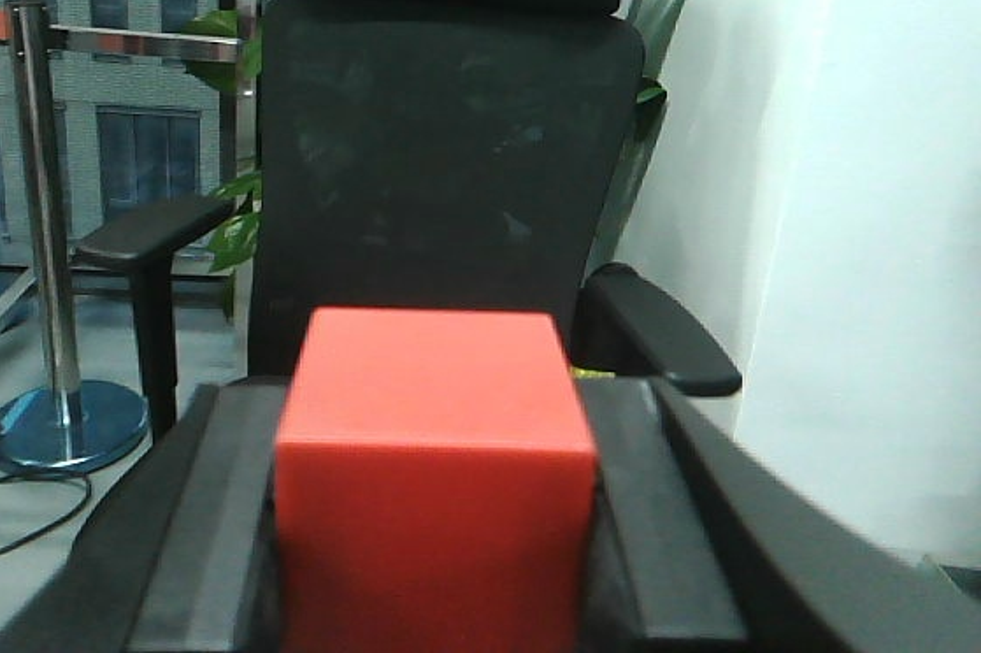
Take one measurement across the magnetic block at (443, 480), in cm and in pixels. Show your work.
Real size ≈ 2.9 cm
Endpoints: (276, 480), (594, 480)
Size in the image = 594 - 276 = 318 px
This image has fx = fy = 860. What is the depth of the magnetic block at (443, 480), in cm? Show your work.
Distance from the camera = focal length * real size / size in the image = 860 * 2.9 / 318 = 7.8 cm
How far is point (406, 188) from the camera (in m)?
1.089
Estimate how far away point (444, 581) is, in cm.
8.2
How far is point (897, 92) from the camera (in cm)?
101.5
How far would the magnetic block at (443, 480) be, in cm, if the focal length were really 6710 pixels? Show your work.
Distance from the camera = focal length * real size / size in the image = 6710 * 2.9 / 318 = 61.2 cm
